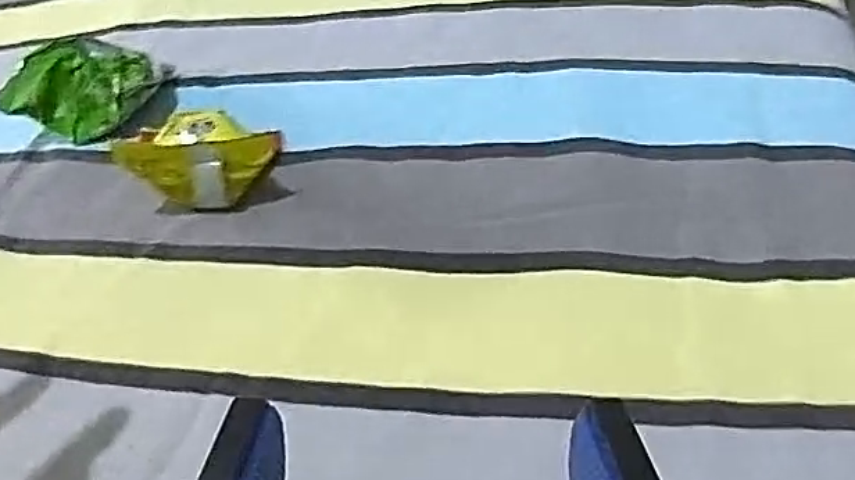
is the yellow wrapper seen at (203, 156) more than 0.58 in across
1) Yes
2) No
1

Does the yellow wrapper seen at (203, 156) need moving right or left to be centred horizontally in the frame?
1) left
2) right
2

